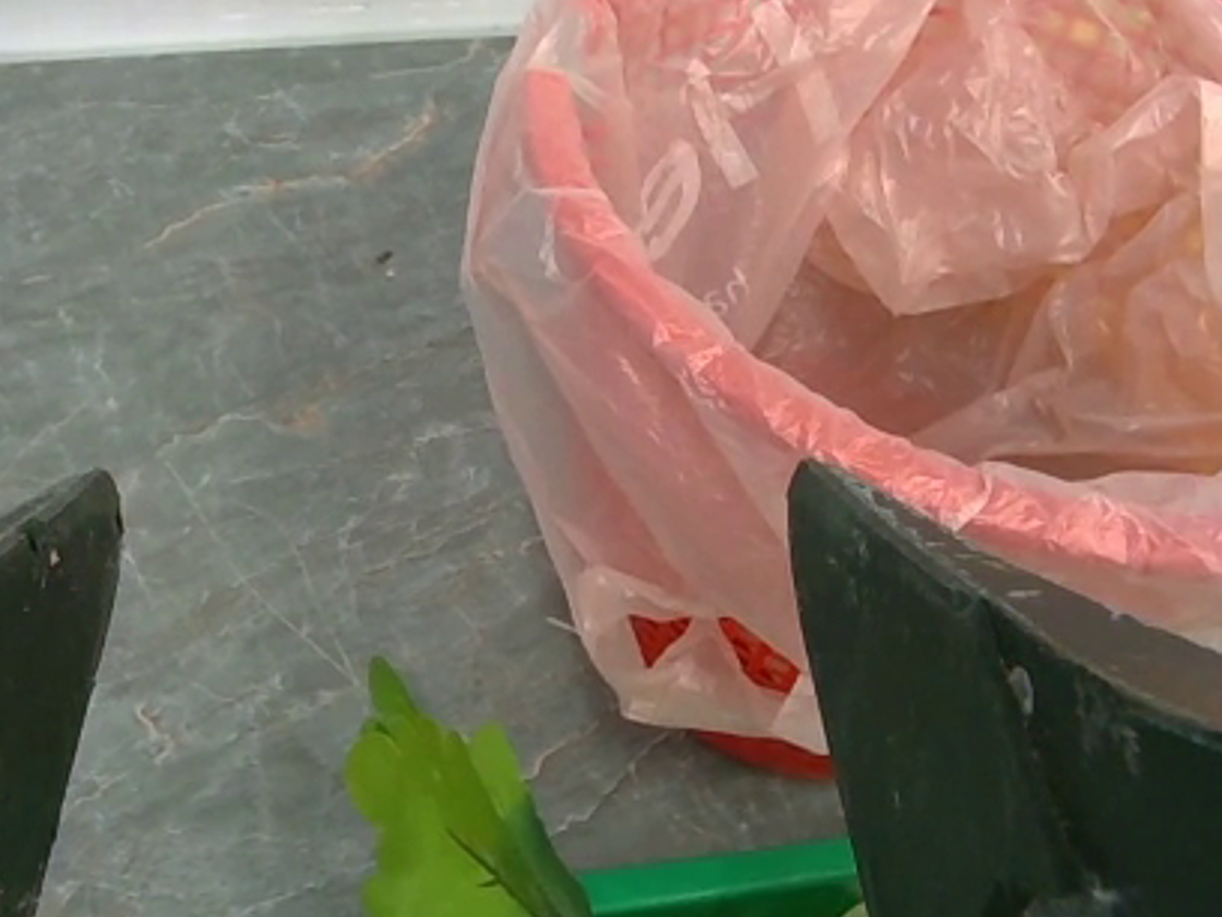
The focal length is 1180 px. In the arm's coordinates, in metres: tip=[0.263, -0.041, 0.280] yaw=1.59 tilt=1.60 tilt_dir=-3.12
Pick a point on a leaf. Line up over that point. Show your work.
Leaf: at (471, 888)
Spot straight below the gripper: (438, 901)
Offset right in the picture ≈ 0.007 m
Offset up in the picture ≈ 0.006 m
Picture right, in the arm's axes = (cos(yaw), sin(yaw)) = (cos(1.59), sin(1.59)) = (-0.019, 1.000)
Picture up, in the arm's axes = (-sin(yaw), cos(yaw)) = (-1.000, -0.019)
Move = offset right × picture right + offset up × picture up = 0.007 × (-0.019, 1.000) + 0.006 × (-1.000, -0.019) = (-0.006, 0.007) m
Goal = tip + move = (0.263, -0.041) + (-0.006, 0.007) = (0.257, -0.034) m
Distance to move = √((-0.006)² + 0.007²) = 0.009 m
Lined up before the move (within 0.02 m)? 0.009 < 0.02, so yes
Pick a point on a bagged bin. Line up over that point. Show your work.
Bagged bin: at (950, 181)
Spot straight below the gripper: (438, 901)
Offset right in the picture ≈ 0.156 m
Offset up in the picture ≈ 0.197 m
Picture right, in the arm's axes = (cos(yaw), sin(yaw)) = (cos(1.59), sin(1.59)) = (-0.019, 1.000)
Picture up, in the arm's axes = (-sin(yaw), cos(yaw)) = (-1.000, -0.019)
Move = offset right × picture right + offset up × picture up = 0.156 × (-0.019, 1.000) + 0.197 × (-1.000, -0.019) = (-0.200, 0.152) m
Goal = tip + move = (0.263, -0.041) + (-0.200, 0.152) = (0.063, 0.111) m
Distance to move = √((-0.200)² + 0.152²) = 0.251 m
Lined up before the move (within 0.02 m)? 0.251 ≥ 0.02, so no
